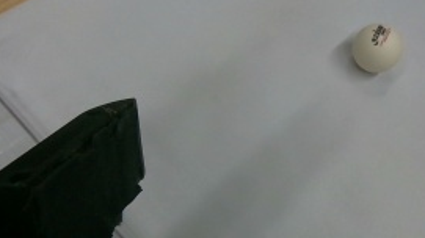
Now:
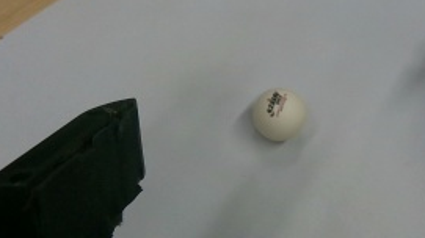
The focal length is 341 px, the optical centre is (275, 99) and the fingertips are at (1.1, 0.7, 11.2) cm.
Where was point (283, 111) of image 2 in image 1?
[387, 42]
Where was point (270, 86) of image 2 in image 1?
[373, 22]
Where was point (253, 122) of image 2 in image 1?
[351, 52]
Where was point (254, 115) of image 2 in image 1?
[355, 44]
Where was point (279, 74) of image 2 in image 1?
[383, 13]
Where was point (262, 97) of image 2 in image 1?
[366, 29]
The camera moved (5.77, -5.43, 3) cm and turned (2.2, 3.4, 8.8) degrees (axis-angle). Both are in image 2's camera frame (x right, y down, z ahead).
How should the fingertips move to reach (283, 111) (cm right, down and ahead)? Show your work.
Match in image 1: (387, 42)
Lens distortion: small
With the camera's turn undone = (387, 42) rotated by (-2.2, -3.4, -8.8) degrees = (356, 42)
Shift in x = 356 − 283 = 73 px
Pixels from centre = 356 − 275 = 81 px
Depth = (focal length × move right − pixels from centre × move ahead) / shift = (341 × 5.77 − 81 × 3) / 73 = (1967.57 − 243) / 73 = 1724.57 / 73 = 23.6 cm
Right of the camera = (x − centre x) × depth / focal length = (283 − 275) × 23.6 / 341 = 0.6 cm
Down from the camera = (y − centre y) × depth / focal length = (111 − 99) × 23.6 / 341 = 0.8 cm
Offset = (right, down, depth) − fingertips = (0.6, 0.8, 23.6) − (1.1, 0.7, 11.2) = (-0.5, 0.1, 12.4) cm
Would closing now pinch that exact spot? no
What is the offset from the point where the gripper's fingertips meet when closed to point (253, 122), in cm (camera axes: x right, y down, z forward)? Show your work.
Match in image 1: (351, 52)
Lens distortion: small
With the camera's turn undone = (351, 52) rotated by (-2.2, -3.4, -8.8) degrees = (323, 56)
Shift in x = 323 − 253 = 70 px
Pixels from centre = 323 − 275 = 48 px
Depth = (focal length × move right − pixels from centre × move ahead) / shift = (341 × 5.77 − 48 × 3) / 70 = (1967.57 − 144) / 70 = 1823.57 / 70 = 26.1 cm
Right of the camera = (x − centre x) × depth / focal length = (253 − 275) × 26.1 / 341 = -1.7 cm
Down from the camera = (y − centre y) × depth / focal length = (122 − 99) × 26.1 / 341 = 1.8 cm
Offset = (right, down, depth) − fingertips = (-1.7, 1.8, 26.1) − (1.1, 0.7, 11.2) = (-2.8, 1.1, 14.9) cm
Would closing now pinch that exact spot? no
